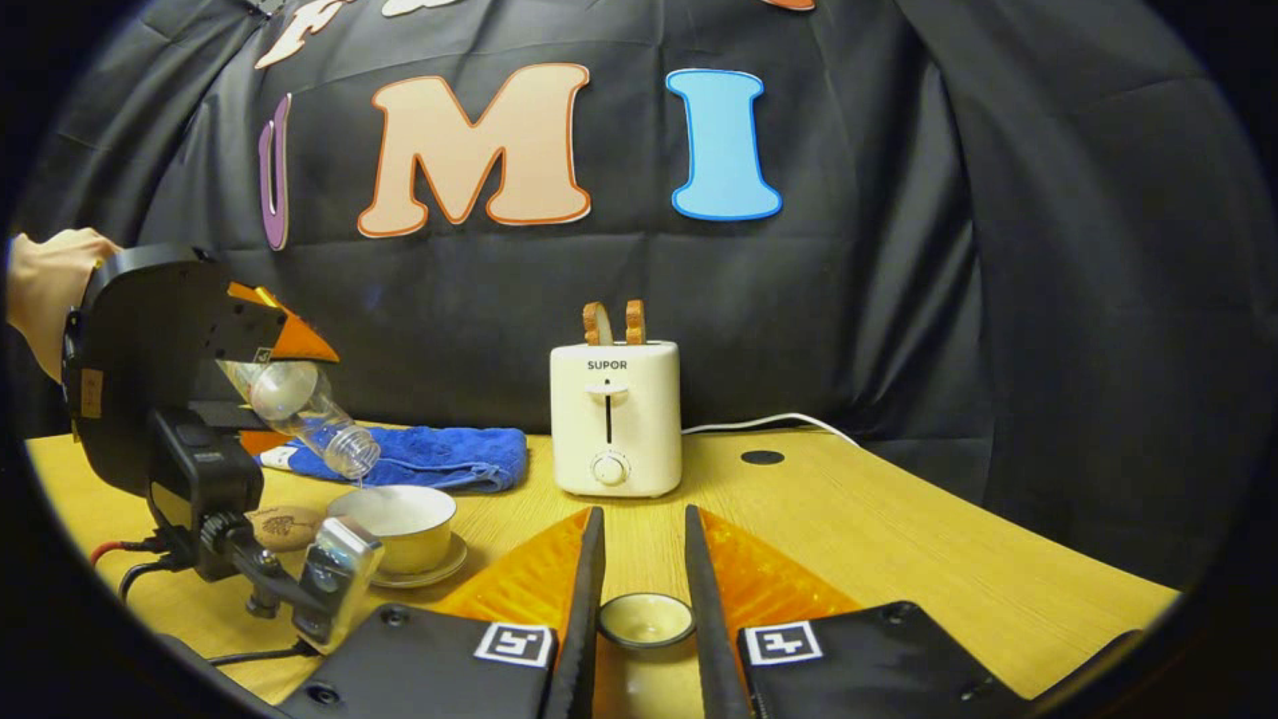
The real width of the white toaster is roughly 13 cm.
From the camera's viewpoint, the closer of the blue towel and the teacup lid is the teacup lid.
